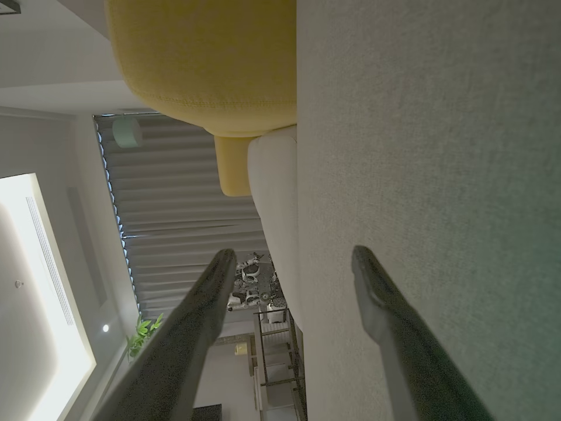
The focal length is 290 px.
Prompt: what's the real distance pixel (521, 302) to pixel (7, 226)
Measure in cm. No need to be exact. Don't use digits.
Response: three hundred thirty-three centimetres

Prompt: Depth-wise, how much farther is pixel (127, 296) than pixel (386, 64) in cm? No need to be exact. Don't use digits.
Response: three hundred eighty-five centimetres

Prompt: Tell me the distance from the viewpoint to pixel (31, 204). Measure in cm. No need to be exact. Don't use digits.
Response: two hundred seventy-two centimetres

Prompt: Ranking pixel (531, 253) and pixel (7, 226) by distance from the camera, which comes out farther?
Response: pixel (7, 226)

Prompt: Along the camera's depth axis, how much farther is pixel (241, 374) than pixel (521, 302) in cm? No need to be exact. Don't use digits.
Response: three hundred twenty centimetres

